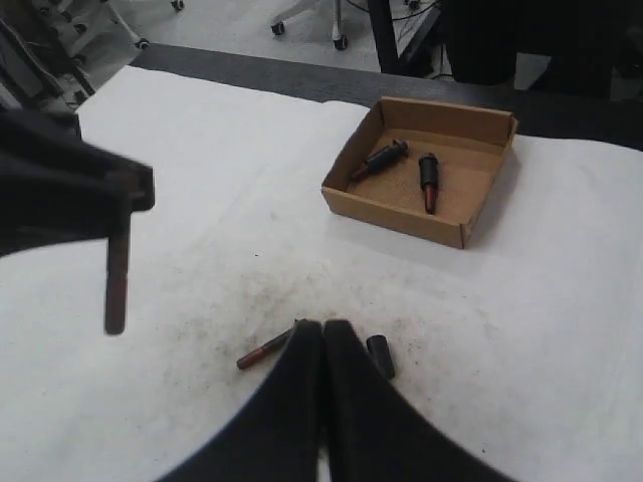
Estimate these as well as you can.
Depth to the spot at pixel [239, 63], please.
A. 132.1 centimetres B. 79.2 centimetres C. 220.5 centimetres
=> B
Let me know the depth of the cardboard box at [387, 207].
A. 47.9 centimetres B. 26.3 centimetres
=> A
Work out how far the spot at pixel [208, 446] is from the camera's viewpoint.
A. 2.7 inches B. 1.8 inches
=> A
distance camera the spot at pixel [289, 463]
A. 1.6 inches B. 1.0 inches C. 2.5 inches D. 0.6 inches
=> C
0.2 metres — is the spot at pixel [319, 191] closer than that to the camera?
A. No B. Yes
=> A
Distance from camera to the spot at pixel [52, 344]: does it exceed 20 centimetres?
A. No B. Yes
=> B
